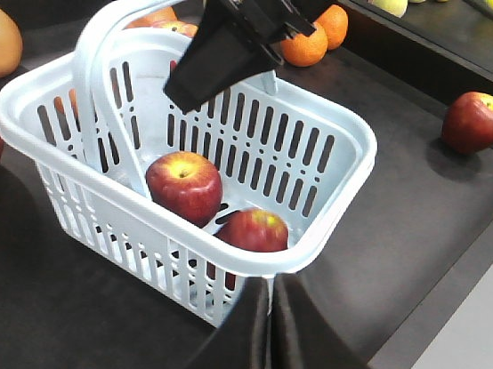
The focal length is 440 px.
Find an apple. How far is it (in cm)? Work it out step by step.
Position in the image: (183, 180)
Opposite edges: (151, 163), (220, 202)
Apparent size = √((220 - 151)² + (202 - 163)²) = 79 px
Real size ≈ 7.5 cm
Distance from the camera = focal length · real size / apparent size = 440 · 7.5 / 79 = 41.8 cm
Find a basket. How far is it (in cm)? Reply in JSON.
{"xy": [292, 155], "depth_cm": 46.0}
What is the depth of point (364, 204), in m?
0.534
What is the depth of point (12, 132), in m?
0.313
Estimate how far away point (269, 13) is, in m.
0.238
